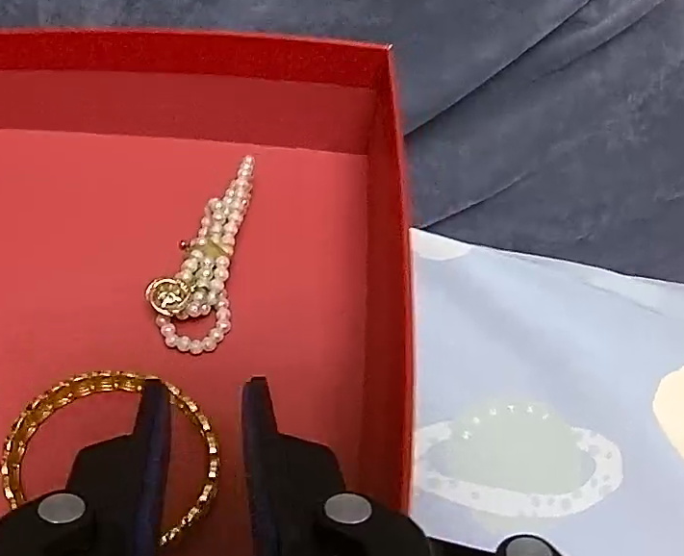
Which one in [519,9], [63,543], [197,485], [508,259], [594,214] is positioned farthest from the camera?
[594,214]

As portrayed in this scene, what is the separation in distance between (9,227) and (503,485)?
0.183 metres

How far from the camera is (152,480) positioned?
3.31 inches

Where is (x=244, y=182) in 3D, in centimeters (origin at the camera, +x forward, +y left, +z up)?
(18.4, 3.0, 3.0)

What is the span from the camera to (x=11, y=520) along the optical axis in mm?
66

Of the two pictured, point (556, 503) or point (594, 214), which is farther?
point (594, 214)

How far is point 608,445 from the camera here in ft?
0.553

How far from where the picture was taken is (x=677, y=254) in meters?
0.646

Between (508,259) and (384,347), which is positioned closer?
(384,347)

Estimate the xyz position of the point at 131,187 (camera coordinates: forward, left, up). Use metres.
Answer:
(0.202, 0.075, 0.033)

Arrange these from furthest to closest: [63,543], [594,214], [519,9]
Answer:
[594,214], [519,9], [63,543]

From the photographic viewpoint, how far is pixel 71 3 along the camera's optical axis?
52.3 centimetres

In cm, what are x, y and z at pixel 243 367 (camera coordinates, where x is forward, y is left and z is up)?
(16.8, 2.8, -2.6)

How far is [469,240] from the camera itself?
25.70 inches

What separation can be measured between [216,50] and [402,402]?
135 mm

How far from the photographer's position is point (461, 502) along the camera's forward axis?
152 mm

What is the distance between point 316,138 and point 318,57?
3.5cm

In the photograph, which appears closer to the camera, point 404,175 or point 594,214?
point 404,175

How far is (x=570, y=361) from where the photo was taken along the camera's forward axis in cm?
18.4

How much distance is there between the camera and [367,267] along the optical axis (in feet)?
0.627

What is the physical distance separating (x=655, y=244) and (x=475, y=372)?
581mm

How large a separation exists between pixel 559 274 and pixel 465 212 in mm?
443

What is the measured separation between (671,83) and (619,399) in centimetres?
52.2
